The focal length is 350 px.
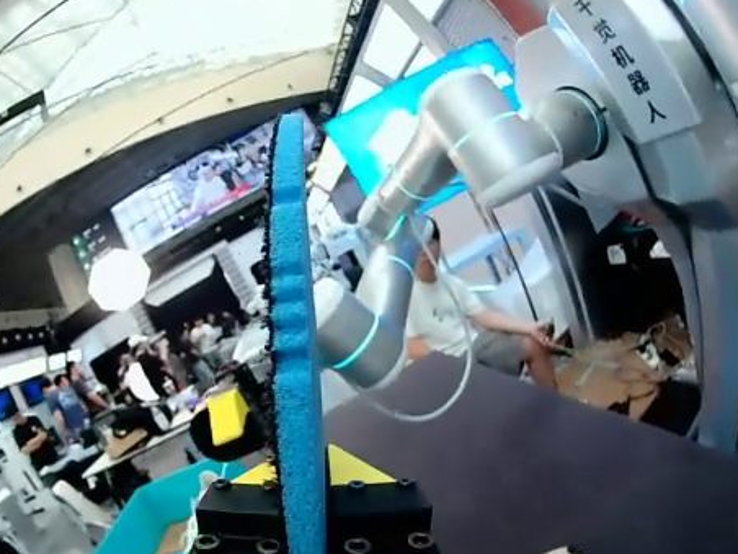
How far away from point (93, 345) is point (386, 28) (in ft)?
22.083

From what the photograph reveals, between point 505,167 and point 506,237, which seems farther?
point 506,237

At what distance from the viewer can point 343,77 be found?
553.1cm

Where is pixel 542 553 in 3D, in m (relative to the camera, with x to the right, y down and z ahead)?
(0.230, 0.314, 0.277)

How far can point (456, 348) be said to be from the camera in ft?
4.988

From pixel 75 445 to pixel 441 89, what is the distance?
151.95 inches

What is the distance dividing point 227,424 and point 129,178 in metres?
6.460

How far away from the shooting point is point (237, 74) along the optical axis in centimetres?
461.8

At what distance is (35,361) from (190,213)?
14.375 feet

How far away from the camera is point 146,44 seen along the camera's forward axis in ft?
10.616

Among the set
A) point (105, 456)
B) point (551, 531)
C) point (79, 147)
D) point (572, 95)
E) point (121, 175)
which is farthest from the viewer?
point (121, 175)

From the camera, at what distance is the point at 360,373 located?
19.43 inches

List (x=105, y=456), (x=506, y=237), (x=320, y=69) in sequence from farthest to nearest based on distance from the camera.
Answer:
(x=320, y=69)
(x=506, y=237)
(x=105, y=456)

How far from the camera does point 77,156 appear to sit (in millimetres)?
3578

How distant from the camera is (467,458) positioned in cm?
53.6

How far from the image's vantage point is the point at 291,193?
0.223 ft

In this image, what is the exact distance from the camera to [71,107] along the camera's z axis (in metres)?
3.087

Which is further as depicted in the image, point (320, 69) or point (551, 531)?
point (320, 69)

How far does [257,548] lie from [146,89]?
5752mm

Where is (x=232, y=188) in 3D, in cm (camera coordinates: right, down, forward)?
(-237.5, -163.1, 571.4)

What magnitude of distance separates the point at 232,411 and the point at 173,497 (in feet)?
2.357

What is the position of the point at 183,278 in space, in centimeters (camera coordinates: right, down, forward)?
(-317.5, -2.7, 536.7)

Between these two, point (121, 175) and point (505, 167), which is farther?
point (121, 175)
